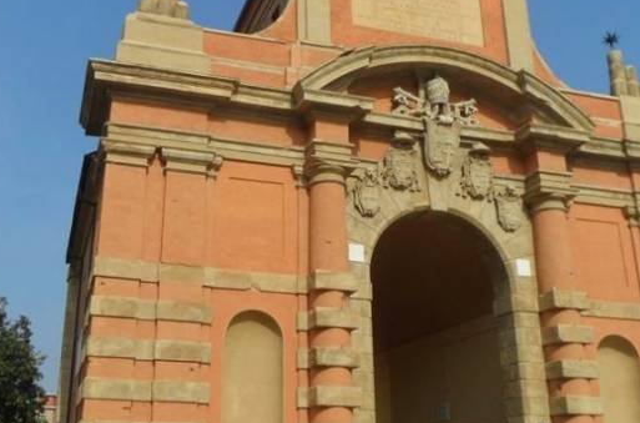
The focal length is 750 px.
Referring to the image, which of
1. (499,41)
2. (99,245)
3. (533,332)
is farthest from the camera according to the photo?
(499,41)

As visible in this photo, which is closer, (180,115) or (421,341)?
(180,115)

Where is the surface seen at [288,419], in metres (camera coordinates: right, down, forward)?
(-0.54, 3.57, 12.87)

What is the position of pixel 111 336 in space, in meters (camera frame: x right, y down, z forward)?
(-3.41, 2.05, 12.10)

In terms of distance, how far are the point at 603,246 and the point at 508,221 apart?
2.40m

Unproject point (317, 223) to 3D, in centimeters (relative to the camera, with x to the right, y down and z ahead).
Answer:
(-5, 23, 1401)

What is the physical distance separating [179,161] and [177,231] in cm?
133

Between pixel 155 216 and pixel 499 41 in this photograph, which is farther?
pixel 499 41

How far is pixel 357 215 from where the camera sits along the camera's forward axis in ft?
48.2

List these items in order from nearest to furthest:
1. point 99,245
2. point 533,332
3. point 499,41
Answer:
point 99,245 < point 533,332 < point 499,41

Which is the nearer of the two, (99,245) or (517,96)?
(99,245)

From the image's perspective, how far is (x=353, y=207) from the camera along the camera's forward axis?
48.3 ft

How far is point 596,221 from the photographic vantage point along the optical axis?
1688 centimetres

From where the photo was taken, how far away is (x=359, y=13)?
660 inches

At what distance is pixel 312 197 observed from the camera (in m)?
14.3

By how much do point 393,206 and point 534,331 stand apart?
372 centimetres

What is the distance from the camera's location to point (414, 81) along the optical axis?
1621 cm

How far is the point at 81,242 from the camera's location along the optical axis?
21343mm

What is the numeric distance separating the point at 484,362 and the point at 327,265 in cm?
516

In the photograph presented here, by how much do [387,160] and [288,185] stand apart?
87.4 inches

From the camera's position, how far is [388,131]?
51.1ft

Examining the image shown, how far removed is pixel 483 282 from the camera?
1689 cm

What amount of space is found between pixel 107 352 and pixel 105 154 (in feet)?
11.6
